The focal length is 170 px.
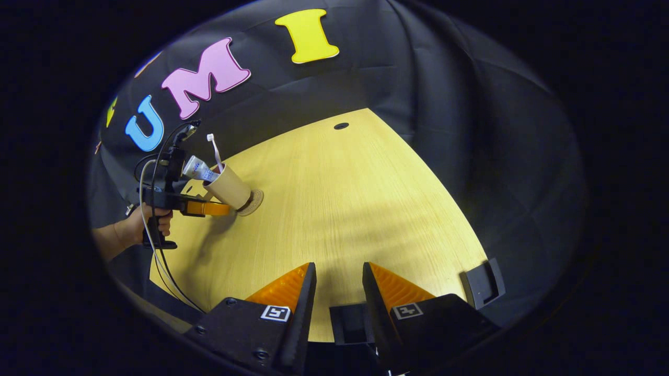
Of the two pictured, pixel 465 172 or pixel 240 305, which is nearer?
pixel 240 305

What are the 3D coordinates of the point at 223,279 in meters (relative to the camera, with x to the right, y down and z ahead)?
(-0.224, 0.197, 0.237)

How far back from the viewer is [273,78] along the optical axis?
17.22 inches

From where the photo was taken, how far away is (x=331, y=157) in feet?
1.35

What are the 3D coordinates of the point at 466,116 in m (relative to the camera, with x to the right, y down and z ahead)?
(0.419, -0.276, 0.356)

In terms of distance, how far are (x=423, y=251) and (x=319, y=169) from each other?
0.983 ft

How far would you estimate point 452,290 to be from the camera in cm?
12.9

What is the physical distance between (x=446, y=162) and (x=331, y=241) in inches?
21.33

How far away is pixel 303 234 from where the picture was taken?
268 millimetres

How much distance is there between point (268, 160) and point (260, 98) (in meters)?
0.29

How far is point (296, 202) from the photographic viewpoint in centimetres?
33.3

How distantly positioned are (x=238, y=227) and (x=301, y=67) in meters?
0.61

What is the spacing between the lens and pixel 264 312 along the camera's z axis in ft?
0.20

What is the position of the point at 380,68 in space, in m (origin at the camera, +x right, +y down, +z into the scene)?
(0.167, -0.524, 0.442)

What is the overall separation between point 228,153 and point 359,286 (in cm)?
82.5

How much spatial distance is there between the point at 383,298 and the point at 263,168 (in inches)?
20.31

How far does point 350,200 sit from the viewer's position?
0.953 feet

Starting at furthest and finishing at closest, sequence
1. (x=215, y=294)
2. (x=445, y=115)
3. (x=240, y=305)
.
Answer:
(x=445, y=115), (x=215, y=294), (x=240, y=305)

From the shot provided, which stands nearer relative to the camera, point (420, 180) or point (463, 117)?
point (420, 180)

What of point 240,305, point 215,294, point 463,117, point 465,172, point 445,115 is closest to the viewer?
point 240,305

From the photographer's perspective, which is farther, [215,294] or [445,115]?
[445,115]

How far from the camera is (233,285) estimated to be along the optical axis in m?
0.22

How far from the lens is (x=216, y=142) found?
1.968ft
